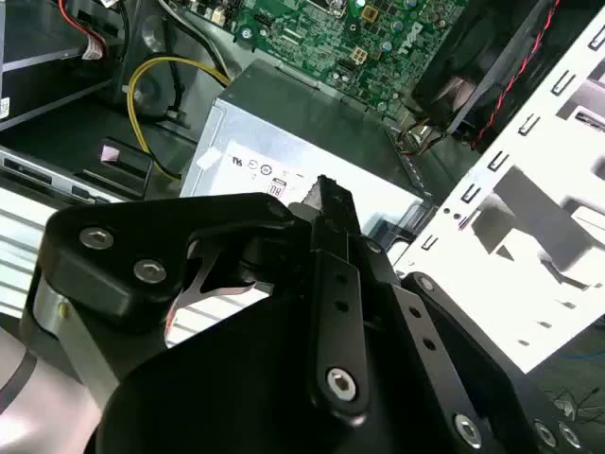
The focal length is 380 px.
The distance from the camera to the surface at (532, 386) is 91 millimeters.
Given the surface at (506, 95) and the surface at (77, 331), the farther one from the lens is the surface at (506, 95).
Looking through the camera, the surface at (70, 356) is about 77 millimeters away.
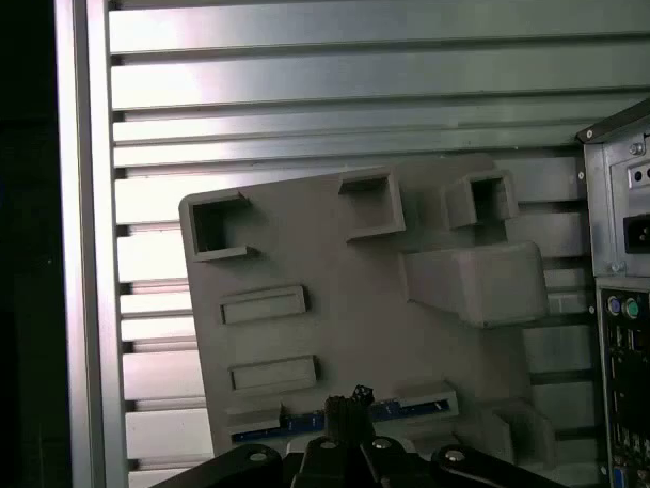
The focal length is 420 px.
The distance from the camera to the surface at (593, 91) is 304 millimeters.
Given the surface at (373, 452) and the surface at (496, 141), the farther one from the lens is the surface at (496, 141).
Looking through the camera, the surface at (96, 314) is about 290 millimeters away.
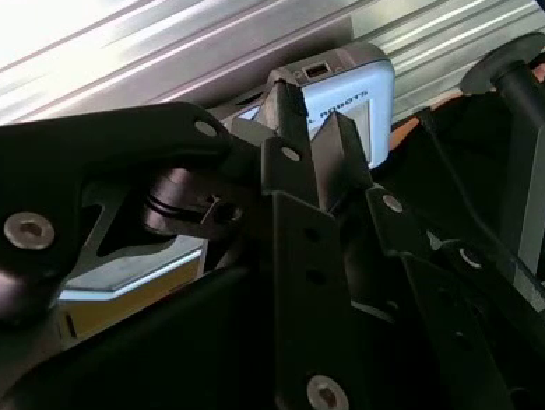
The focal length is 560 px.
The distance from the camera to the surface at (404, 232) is 122 millimeters.
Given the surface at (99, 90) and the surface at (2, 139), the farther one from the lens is the surface at (99, 90).
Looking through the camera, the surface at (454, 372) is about 86 millimeters away.
